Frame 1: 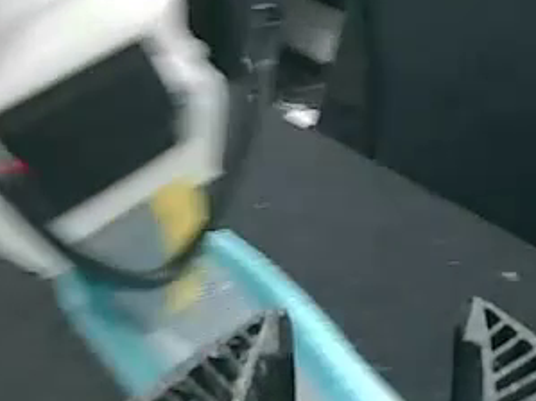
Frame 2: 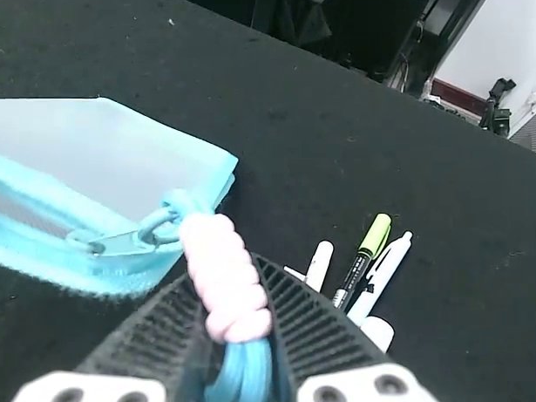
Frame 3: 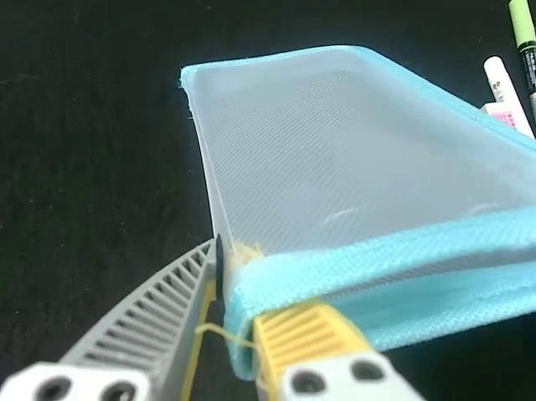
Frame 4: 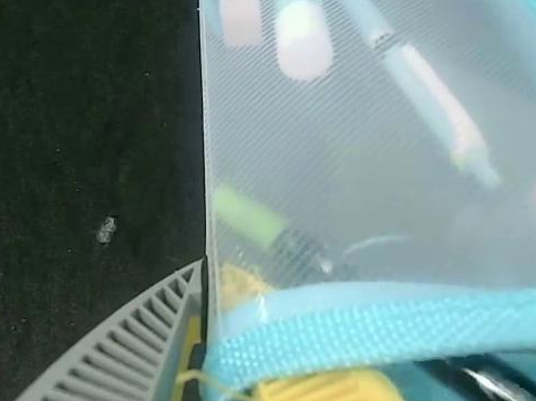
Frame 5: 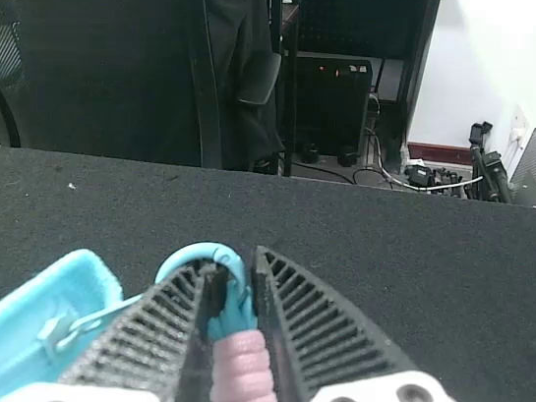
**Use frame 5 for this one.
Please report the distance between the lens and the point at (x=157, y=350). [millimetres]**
around 93 millimeters

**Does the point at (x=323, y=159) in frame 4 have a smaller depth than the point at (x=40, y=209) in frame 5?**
yes

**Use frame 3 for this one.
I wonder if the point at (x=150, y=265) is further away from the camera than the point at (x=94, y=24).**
no

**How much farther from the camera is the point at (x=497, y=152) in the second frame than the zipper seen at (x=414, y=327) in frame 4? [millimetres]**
292 millimeters

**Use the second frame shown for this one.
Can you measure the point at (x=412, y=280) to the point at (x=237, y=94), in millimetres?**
around 216 millimeters

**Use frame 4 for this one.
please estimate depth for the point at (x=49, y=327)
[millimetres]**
around 243 millimeters

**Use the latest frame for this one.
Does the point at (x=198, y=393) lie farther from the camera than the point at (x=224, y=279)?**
no

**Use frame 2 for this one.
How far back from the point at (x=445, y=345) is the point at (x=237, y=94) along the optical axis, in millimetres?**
around 89 millimeters

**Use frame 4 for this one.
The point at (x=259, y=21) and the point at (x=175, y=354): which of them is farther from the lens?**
the point at (x=259, y=21)

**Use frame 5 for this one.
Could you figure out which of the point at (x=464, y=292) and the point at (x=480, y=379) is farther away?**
the point at (x=464, y=292)

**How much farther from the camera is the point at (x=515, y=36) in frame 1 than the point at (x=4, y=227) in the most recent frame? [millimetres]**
337 millimeters

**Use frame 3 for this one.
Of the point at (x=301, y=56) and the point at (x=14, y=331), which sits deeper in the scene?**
the point at (x=301, y=56)

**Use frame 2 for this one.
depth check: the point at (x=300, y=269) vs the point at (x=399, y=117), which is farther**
the point at (x=399, y=117)

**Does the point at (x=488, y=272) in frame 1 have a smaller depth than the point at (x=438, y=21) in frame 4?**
no

